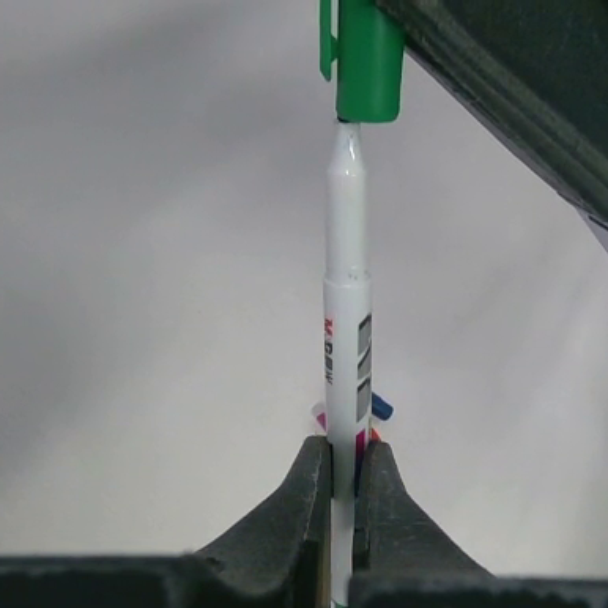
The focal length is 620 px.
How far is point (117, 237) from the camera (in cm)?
33.5
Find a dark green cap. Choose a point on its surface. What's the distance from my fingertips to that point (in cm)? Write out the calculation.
Where the fingertips would meet: at (384, 460), depth ≈ 14.9 cm
Dark green cap: at (369, 46), depth ≈ 9.9 cm
Ahead = object depth − fingertip depth = 9.9 − 14.9 = -5.0 cm
Right of the fingertips ≈ -0.3 cm
Down from the fingertips ≈ -7.3 cm
Total distance = √(ahead² + right² + down²) = √((-5.0)² + (-0.3)² + (-7.3)²) = 8.9 cm
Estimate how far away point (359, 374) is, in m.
0.130
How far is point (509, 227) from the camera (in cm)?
54.7
